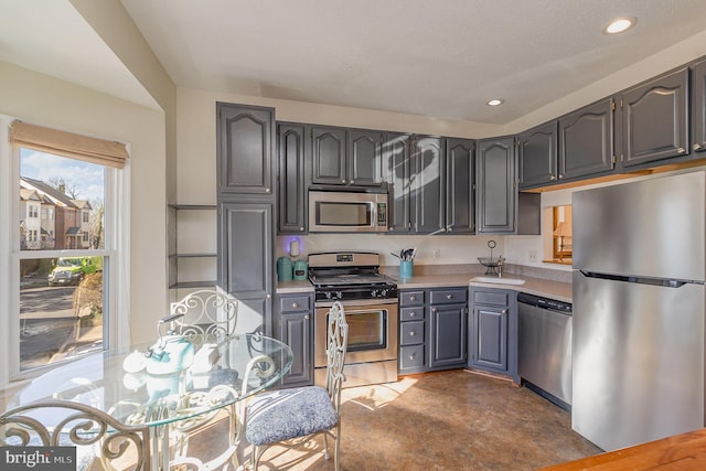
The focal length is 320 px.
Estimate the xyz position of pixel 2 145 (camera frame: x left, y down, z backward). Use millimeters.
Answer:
(2043, -528, -1857)

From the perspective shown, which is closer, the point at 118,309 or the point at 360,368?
the point at 118,309

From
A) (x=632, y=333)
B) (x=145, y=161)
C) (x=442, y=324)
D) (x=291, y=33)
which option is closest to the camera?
(x=632, y=333)

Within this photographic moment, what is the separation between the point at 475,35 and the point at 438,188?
4.97 ft

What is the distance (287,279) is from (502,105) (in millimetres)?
2872

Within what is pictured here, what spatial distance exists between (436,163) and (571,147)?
120cm

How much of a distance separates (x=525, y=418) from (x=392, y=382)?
111 cm

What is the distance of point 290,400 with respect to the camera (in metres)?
1.77

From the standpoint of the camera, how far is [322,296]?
2.84 metres

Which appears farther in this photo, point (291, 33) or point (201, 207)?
point (201, 207)

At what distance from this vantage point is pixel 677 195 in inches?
63.7

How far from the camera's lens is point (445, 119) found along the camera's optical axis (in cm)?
379

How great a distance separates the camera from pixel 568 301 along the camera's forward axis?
2.39 meters

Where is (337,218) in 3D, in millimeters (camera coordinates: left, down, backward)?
(155, -161, -3090)

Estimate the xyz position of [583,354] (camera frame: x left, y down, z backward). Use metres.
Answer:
(-1.53, 0.79, -2.12)

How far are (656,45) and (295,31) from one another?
2.56 m

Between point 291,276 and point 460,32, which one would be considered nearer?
point 460,32

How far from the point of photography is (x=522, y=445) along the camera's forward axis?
212 centimetres

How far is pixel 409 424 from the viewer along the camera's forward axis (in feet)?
7.76

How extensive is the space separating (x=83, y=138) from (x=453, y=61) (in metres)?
2.74

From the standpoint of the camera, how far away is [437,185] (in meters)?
3.41

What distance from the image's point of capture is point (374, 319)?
299 cm

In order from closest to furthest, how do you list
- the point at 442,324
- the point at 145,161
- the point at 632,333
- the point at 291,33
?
the point at 632,333 → the point at 291,33 → the point at 145,161 → the point at 442,324
